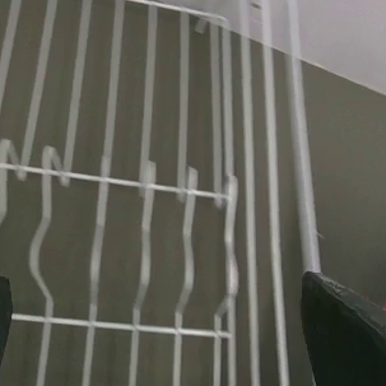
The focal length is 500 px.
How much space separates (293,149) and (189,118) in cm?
10.4

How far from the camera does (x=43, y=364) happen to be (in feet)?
1.042

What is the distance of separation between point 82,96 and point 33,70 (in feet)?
0.150

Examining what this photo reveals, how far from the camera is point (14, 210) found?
1.178 feet

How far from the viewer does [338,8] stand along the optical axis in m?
0.478

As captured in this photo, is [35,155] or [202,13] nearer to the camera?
[35,155]

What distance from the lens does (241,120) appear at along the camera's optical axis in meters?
0.465

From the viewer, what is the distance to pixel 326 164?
47.9 cm

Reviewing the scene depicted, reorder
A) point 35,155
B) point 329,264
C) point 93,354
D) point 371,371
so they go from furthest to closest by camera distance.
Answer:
point 329,264 → point 35,155 → point 93,354 → point 371,371

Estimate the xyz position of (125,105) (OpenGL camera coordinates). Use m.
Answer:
(-0.058, 0.075, -0.428)

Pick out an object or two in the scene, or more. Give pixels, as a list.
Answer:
- white wire dish rack (120, 236)

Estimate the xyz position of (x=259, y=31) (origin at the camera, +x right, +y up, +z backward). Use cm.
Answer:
(6.5, 16.2, -51.6)

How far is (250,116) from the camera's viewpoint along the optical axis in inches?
18.30

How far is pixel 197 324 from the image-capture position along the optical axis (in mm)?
371

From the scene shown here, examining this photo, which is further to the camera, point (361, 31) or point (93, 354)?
point (361, 31)

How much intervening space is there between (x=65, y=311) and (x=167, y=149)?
16.0 centimetres

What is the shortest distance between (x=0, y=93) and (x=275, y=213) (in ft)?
0.811

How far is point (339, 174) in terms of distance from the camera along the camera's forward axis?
479mm
